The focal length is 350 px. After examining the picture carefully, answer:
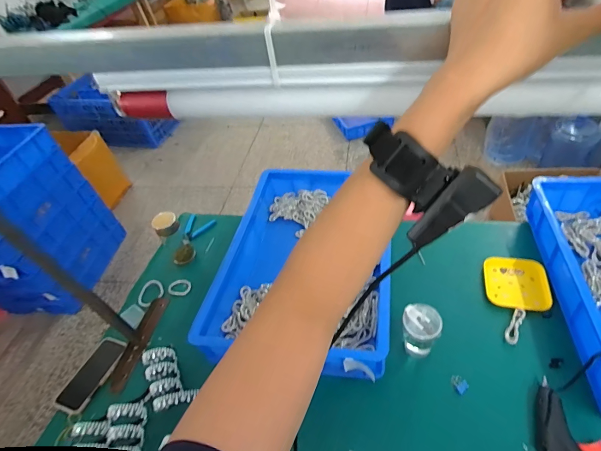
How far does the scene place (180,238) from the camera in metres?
1.065

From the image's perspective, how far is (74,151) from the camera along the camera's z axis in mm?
2168

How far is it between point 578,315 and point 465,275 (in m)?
0.238

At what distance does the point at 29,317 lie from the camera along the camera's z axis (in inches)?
73.69

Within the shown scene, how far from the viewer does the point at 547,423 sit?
584 mm

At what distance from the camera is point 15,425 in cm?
157.4

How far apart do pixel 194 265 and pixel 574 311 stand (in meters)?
0.948

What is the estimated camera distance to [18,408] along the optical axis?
1632 millimetres

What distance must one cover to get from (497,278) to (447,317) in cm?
15.7

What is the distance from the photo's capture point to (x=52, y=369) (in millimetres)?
1695

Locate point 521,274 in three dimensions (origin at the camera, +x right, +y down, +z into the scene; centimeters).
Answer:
(52.7, 11.8, 78.5)

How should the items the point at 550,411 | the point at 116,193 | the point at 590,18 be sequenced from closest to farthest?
the point at 590,18 → the point at 550,411 → the point at 116,193

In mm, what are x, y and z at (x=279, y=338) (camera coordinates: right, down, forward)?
(-13, 78, 246)

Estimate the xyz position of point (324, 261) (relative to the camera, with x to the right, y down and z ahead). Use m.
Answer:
(0.018, 0.026, 0.247)

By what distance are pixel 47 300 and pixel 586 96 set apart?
217.8 cm

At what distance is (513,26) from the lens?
0.194 metres

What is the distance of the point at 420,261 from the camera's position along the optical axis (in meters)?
0.873

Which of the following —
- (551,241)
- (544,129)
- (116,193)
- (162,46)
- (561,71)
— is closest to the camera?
(561,71)

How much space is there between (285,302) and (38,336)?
2.003 meters

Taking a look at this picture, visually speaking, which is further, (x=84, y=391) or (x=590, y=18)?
(x=84, y=391)

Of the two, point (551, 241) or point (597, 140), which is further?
point (597, 140)

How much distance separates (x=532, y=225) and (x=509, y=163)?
118.7cm

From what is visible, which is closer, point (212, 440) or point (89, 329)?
point (212, 440)
